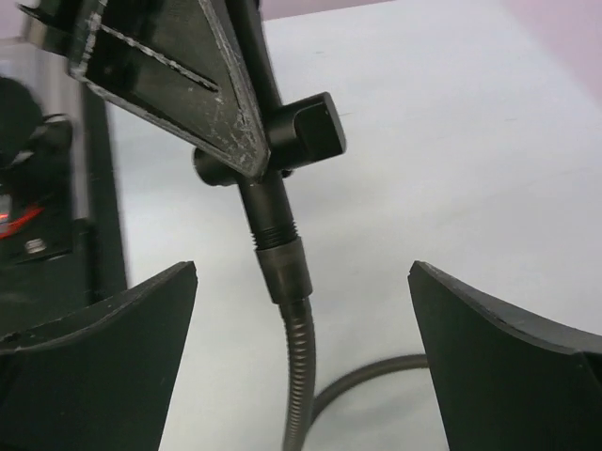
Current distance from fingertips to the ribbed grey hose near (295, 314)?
Measured from the fingertips, the ribbed grey hose near (295, 314) is 1.1 in away.
